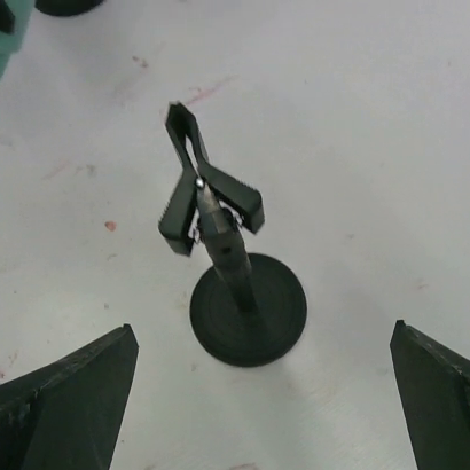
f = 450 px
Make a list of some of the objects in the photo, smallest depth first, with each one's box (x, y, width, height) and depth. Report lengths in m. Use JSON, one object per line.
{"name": "black wine bottle stopper stand", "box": [159, 103, 148, 264], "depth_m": 0.413}
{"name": "black round base", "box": [190, 253, 117, 114], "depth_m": 0.415}

